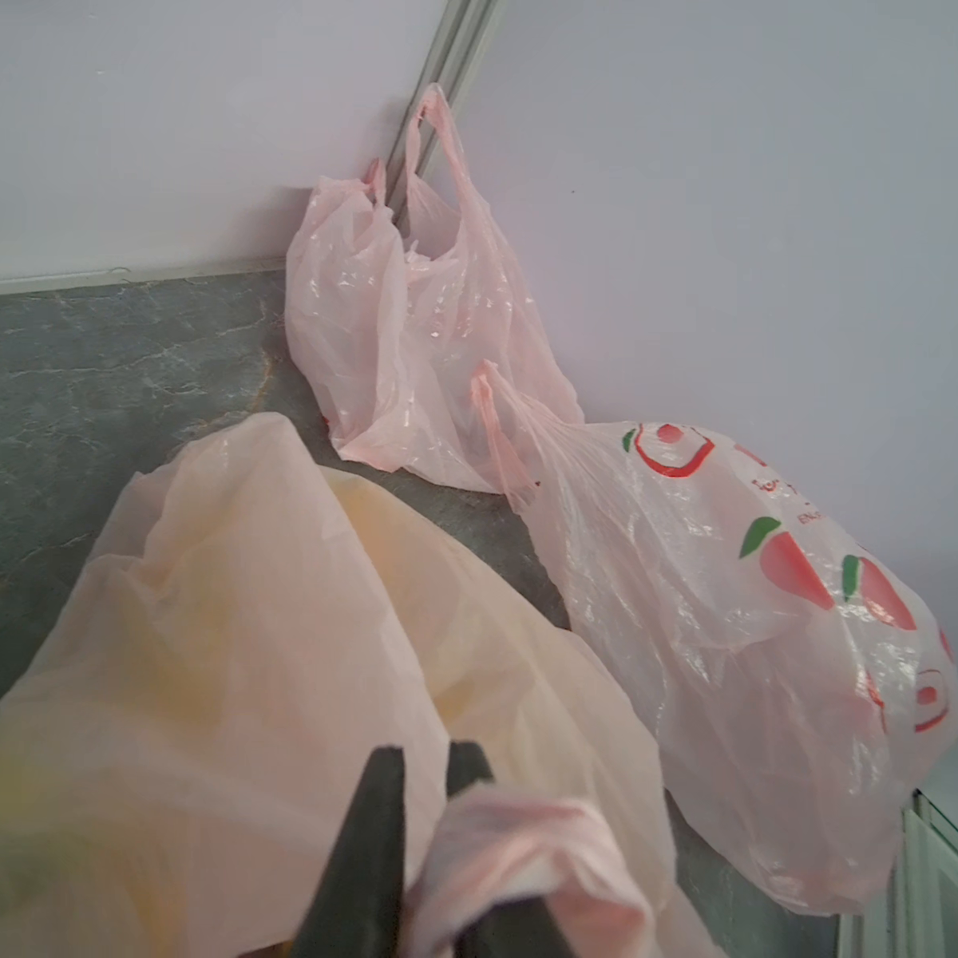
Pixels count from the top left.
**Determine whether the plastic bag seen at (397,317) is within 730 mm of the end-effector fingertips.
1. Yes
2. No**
1

